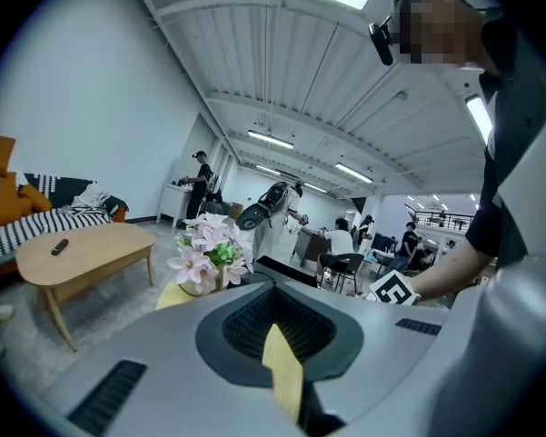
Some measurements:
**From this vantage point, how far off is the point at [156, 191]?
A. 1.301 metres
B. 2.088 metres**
B. 2.088 metres

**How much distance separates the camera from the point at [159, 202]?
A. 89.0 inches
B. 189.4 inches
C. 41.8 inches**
A. 89.0 inches

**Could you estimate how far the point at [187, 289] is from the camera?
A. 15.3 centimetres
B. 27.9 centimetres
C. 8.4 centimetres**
B. 27.9 centimetres

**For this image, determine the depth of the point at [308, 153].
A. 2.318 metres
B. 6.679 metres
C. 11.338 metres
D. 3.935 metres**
D. 3.935 metres

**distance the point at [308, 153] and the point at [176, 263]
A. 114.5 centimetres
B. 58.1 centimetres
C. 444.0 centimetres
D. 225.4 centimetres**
C. 444.0 centimetres

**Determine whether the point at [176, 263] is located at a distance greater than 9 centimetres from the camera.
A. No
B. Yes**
B. Yes

